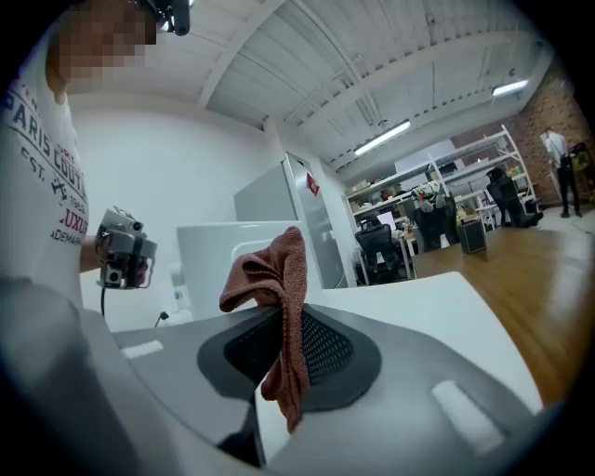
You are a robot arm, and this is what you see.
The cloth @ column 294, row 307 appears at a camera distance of 9.0 centimeters.
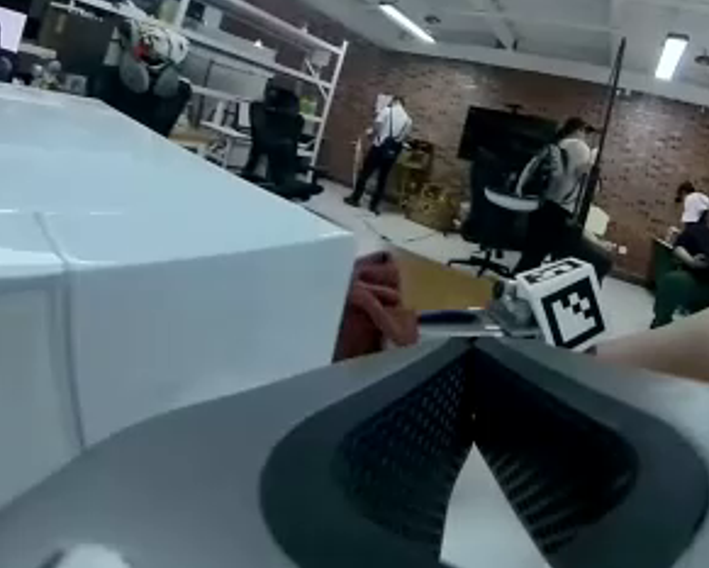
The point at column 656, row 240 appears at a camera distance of 357.9 centimeters.
